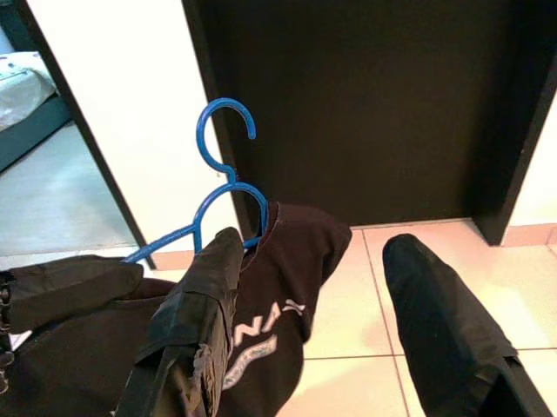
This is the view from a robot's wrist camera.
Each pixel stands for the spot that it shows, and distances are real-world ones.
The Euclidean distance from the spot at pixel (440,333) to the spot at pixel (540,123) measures 96.3 cm.
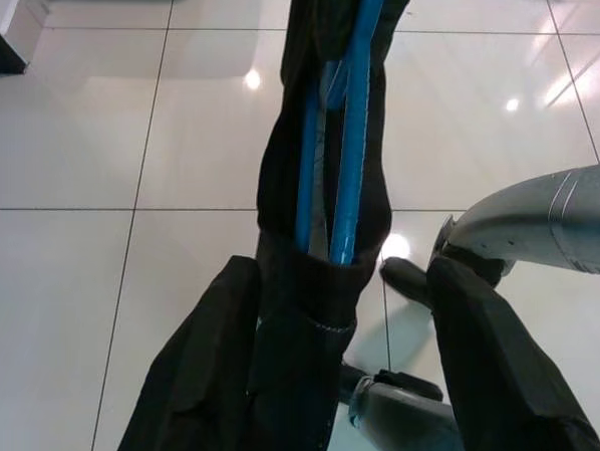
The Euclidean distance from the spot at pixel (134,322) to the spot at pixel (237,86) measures 60.0 cm.
